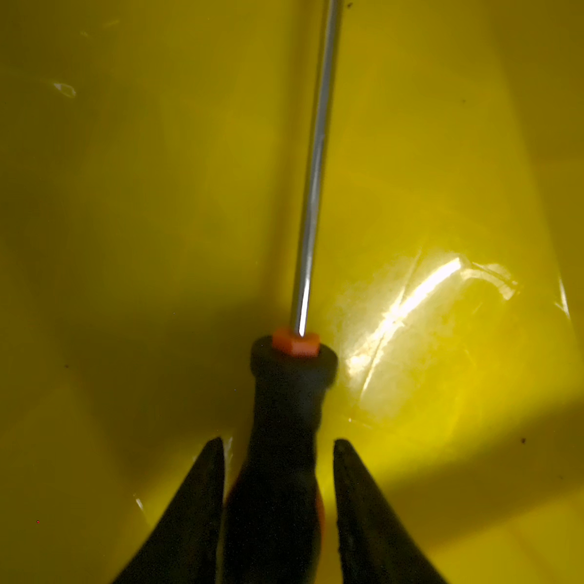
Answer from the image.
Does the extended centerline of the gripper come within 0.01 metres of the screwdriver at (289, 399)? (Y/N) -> N
